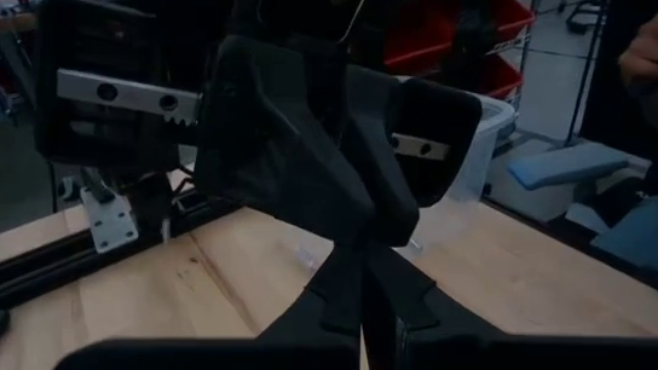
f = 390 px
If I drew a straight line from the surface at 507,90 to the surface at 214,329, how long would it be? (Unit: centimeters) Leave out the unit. 228.1
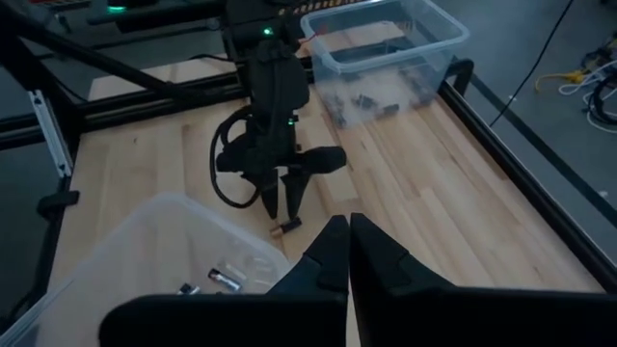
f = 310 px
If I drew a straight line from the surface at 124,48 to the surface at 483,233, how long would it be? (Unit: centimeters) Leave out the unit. 258.8
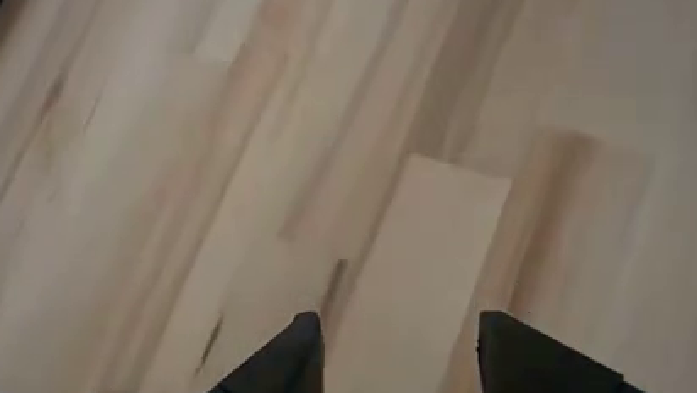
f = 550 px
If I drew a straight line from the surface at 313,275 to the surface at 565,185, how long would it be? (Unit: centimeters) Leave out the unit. 10.2
